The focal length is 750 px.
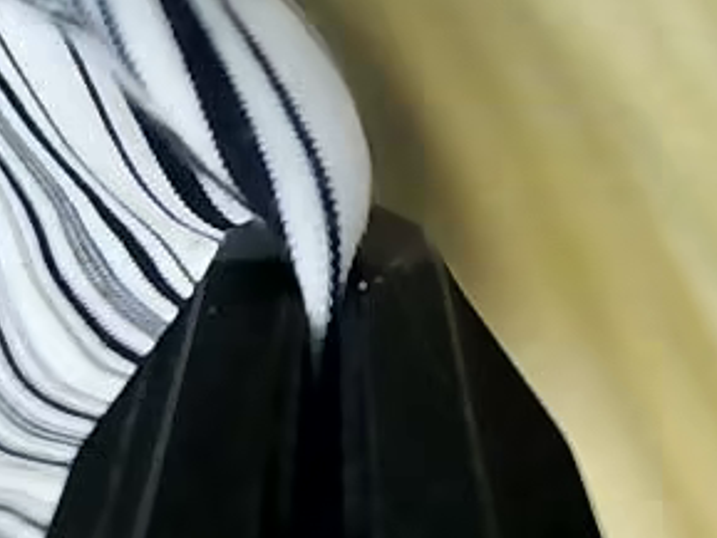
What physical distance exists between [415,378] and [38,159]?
0.309 ft

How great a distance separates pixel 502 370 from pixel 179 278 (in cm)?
7.3

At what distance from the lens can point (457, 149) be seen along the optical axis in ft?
0.470

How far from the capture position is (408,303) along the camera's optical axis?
2.77 inches

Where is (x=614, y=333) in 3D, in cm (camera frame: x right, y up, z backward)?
(4.7, -1.2, -14.1)

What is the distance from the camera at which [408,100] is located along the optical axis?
0.144m

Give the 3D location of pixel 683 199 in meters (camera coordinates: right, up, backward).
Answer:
(0.059, 0.013, -0.136)

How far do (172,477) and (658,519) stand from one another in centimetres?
11.1

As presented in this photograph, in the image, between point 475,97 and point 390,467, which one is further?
point 475,97

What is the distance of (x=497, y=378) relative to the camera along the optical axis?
66 mm

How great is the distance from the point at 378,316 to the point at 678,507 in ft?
0.328

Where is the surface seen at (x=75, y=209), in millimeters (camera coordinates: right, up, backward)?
(-49, 11, -130)

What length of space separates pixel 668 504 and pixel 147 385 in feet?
0.365

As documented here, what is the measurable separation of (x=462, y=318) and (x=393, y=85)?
0.085m

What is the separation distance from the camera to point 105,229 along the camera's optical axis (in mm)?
129

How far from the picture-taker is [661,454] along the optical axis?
0.466 ft

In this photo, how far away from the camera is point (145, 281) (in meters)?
0.129

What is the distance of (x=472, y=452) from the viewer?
0.201 feet

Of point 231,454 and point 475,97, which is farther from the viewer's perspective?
point 475,97

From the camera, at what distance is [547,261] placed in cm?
14.2
